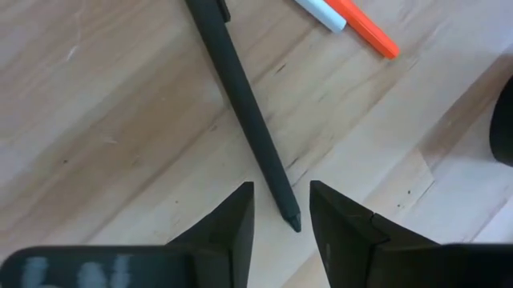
Required end-effector translation to the black pen @ (244, 104)?
(A) 2cm to the left / 3cm down / 1cm forward (B) 2cm to the left / 3cm up / 1cm forward
(B) 2cm to the left / 3cm up / 1cm forward

